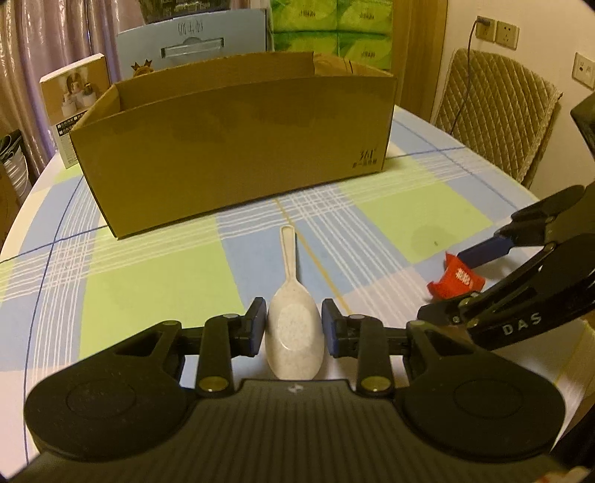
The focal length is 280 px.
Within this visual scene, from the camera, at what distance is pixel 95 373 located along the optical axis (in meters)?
0.053

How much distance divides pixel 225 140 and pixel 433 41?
0.987m

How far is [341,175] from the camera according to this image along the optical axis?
0.324m

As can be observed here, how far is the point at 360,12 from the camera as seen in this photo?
0.410 metres

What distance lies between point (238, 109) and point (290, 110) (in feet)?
0.164

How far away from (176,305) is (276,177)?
16.5cm

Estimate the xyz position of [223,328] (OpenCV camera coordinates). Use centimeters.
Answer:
(-2.6, 3.3, 9.3)

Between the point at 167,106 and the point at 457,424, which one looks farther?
the point at 167,106

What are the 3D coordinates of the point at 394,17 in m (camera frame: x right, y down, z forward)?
(0.312, -0.693, 0.630)

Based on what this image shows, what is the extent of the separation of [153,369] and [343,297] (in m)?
0.166

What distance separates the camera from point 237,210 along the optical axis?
29.0 cm

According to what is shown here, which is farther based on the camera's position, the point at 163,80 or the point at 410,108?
the point at 410,108

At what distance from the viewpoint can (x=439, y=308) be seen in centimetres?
16.2

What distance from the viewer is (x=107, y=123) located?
0.177 metres

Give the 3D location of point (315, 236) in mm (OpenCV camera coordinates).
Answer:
(19, 0, 260)

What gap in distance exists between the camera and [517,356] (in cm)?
15.3

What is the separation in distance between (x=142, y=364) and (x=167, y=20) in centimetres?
53.2

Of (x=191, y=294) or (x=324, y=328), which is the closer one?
(x=324, y=328)

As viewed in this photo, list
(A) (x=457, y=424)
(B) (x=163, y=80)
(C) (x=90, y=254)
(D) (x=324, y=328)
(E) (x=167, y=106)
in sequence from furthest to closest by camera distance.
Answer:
(B) (x=163, y=80) → (C) (x=90, y=254) → (E) (x=167, y=106) → (D) (x=324, y=328) → (A) (x=457, y=424)

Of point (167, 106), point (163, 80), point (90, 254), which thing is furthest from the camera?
point (163, 80)

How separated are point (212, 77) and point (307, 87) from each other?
0.219m

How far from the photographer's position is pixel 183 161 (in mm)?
233

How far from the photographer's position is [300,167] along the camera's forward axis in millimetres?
293
